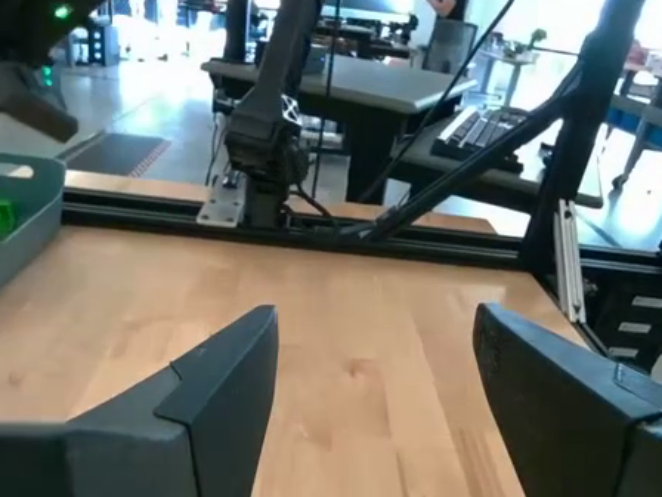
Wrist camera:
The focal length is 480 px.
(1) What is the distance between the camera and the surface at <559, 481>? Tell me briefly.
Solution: I'd estimate 7.3 centimetres.
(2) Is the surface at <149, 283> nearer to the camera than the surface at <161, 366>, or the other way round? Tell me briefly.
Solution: The surface at <161, 366>, I think.
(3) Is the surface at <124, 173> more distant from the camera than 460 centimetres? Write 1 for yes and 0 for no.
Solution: 0
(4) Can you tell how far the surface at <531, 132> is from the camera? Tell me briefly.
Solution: It's roughly 55.1 centimetres from the lens.
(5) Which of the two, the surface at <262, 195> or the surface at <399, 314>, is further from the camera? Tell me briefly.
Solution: That would be the surface at <262, 195>.
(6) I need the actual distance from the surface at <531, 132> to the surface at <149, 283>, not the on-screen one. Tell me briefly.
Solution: My estimate is 45.5 centimetres.
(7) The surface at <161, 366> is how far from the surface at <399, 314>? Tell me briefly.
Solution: roughly 24.1 centimetres
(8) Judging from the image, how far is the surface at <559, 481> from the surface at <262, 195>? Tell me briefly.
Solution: 55.1 centimetres
